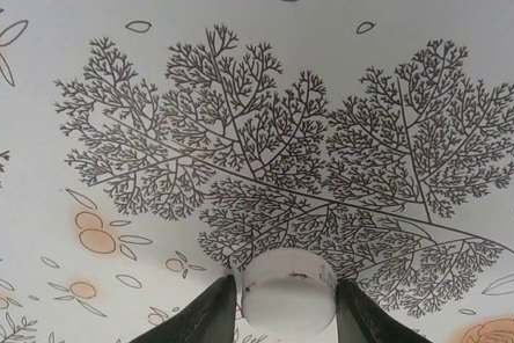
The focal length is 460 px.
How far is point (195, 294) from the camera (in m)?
0.154
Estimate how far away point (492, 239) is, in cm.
13.5
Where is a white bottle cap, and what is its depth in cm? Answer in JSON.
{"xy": [285, 292], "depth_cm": 13.4}
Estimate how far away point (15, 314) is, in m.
0.163
